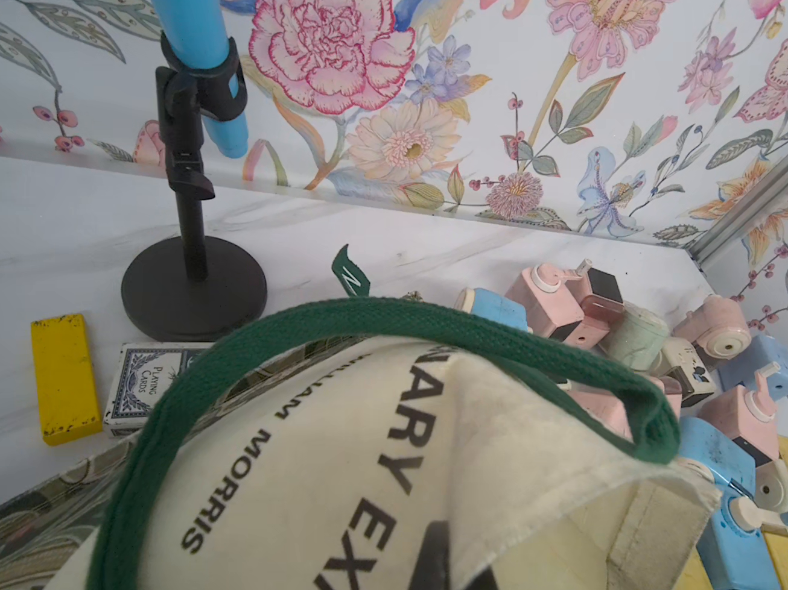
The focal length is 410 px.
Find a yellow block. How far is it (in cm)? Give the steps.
Location: (64, 375)
Edges: (52, 318), (74, 439)
Apparent span = √((74 - 52)² + (439 - 318)²) = 123 px
Real span ≈ 9.2 cm
Distance from the camera = focal length · real span / apparent span = 410 · 9.2 / 123 = 30.7 cm
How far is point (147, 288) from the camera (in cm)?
33.9
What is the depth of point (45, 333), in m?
0.296
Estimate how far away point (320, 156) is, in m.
0.491
